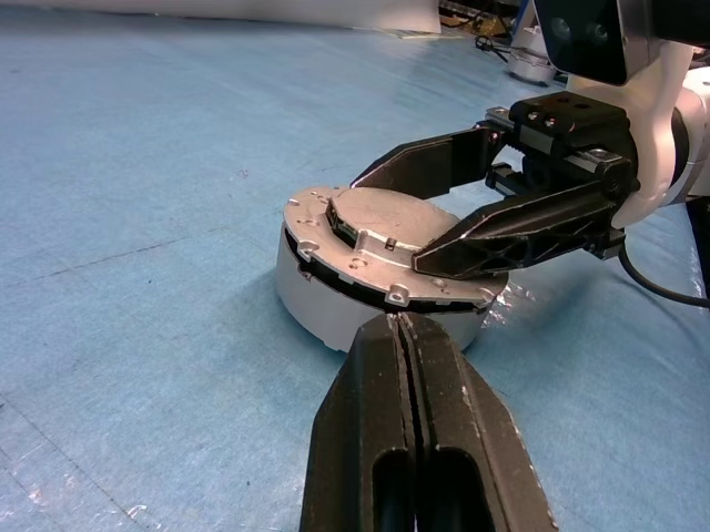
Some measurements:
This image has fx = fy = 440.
Can you see whether the point at (x=88, y=401) or the point at (x=487, y=420) is farther from the camera?
1: the point at (x=88, y=401)
2: the point at (x=487, y=420)
1
Please identify which of the point at (x=353, y=288) and the point at (x=236, y=236) is nearest the camera.
1: the point at (x=236, y=236)
2: the point at (x=353, y=288)
2
Give me the depth of the motor housing seen at (x=332, y=310).
1: 0.153m
2: 0.292m
1
Next: depth of the point at (x=646, y=328) minus depth of the point at (x=73, y=360).
1: 0.139m
2: 0.095m
3: 0.065m
2
Let me check the distance from the point at (x=88, y=401) to the motor housing seen at (x=332, y=310).
1: 0.080m
2: 0.172m
3: 0.790m
4: 0.369m
1
Camera-to-point at (x=133, y=331) range?
1: 1.445m
2: 0.157m
3: 0.689m
4: 0.328m
2
